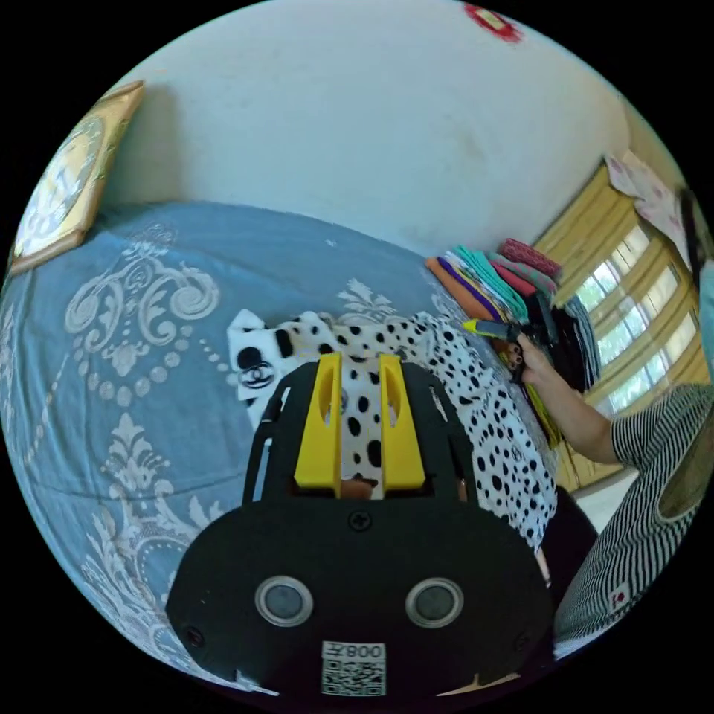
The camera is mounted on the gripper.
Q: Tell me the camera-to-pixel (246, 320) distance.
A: ~22.2 cm
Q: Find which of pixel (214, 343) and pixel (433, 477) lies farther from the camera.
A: pixel (214, 343)
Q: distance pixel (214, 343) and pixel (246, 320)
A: ~5.5 cm
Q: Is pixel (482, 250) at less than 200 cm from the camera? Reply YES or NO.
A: YES
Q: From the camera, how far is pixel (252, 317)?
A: ~22.8 cm
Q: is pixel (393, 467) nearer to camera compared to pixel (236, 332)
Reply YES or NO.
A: YES
